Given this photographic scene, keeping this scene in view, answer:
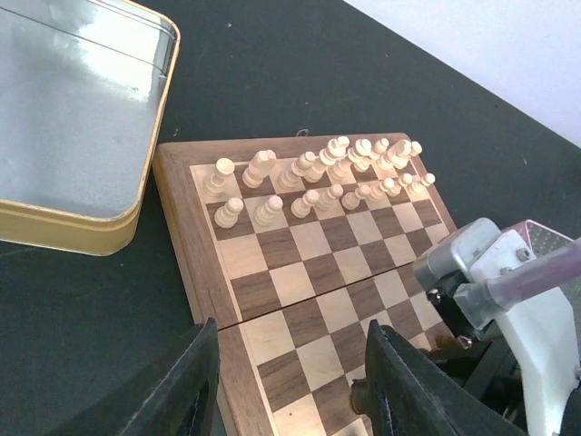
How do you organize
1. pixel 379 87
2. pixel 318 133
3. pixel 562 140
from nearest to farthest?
pixel 318 133 < pixel 379 87 < pixel 562 140

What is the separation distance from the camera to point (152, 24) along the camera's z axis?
0.277 metres

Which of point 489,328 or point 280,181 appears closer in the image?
point 489,328

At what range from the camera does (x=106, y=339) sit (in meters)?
0.218

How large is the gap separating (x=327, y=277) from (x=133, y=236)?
147 mm

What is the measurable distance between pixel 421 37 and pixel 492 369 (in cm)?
60.5

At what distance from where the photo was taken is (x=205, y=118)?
32.4 cm

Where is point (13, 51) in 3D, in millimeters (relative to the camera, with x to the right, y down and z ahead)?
(-214, -130, 270)

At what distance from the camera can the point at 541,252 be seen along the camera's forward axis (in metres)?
0.485

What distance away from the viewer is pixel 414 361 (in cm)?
6.9

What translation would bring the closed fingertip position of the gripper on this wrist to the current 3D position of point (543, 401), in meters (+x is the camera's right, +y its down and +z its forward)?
(0.087, 0.030, 0.027)

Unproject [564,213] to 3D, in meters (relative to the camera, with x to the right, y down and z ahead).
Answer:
(0.450, -0.012, 0.581)

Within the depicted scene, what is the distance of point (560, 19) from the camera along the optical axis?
1.834 ft

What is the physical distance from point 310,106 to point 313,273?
0.678 ft

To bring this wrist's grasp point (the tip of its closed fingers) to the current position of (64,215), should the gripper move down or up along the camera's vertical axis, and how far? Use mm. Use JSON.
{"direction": "up", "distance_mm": 36}

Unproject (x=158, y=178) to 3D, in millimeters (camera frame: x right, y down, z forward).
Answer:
(-100, -32, 267)

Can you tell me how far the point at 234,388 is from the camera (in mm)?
217

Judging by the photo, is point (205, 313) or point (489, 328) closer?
point (489, 328)

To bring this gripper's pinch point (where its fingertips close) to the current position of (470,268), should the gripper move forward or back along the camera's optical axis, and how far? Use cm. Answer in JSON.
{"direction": "forward", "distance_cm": 2.9}

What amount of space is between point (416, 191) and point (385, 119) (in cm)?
12.9

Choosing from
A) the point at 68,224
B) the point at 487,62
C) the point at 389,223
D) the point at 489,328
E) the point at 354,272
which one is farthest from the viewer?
the point at 487,62

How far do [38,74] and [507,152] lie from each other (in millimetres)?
629

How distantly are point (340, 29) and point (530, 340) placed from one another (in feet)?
1.611

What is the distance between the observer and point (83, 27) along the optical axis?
0.284 metres

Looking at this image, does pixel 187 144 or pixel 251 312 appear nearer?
pixel 251 312

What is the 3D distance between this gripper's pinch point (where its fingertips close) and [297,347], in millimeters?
160

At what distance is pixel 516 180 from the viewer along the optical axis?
55.0 centimetres
